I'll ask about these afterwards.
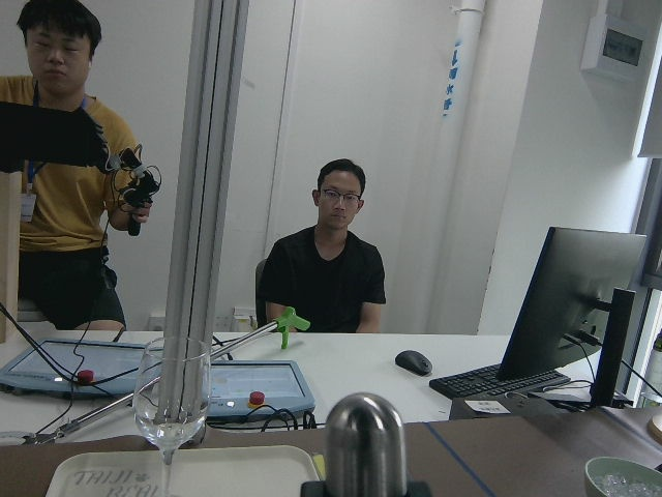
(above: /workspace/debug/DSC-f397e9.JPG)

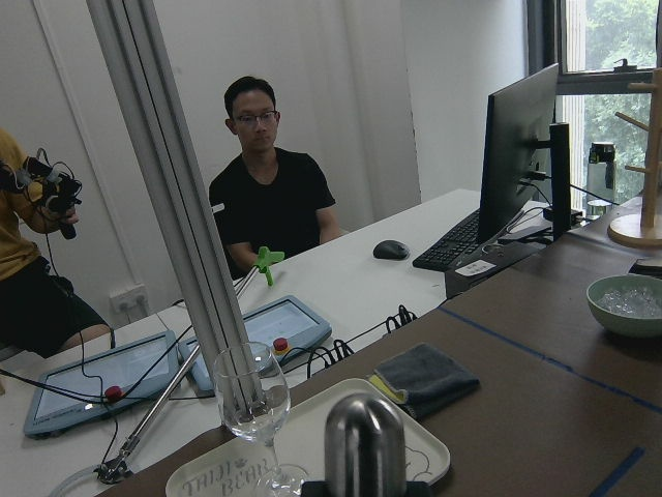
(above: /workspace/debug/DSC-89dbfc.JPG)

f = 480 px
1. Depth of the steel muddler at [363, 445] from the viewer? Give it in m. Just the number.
0.14
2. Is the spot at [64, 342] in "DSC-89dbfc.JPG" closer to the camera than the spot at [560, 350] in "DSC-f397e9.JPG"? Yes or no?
no
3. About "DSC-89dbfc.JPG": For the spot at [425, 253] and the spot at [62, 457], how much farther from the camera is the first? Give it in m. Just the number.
0.49
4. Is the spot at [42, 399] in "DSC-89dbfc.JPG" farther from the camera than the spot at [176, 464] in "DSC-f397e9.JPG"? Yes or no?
yes
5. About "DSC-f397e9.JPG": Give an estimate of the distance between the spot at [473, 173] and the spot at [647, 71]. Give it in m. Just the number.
0.94
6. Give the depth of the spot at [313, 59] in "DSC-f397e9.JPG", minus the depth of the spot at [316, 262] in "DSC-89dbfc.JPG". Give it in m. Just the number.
1.07
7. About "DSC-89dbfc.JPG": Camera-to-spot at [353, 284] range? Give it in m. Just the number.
1.27
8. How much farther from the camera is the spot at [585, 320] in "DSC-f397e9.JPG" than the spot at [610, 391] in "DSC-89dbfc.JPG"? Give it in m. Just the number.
0.45
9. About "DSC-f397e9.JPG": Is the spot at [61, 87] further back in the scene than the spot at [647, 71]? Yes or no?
no
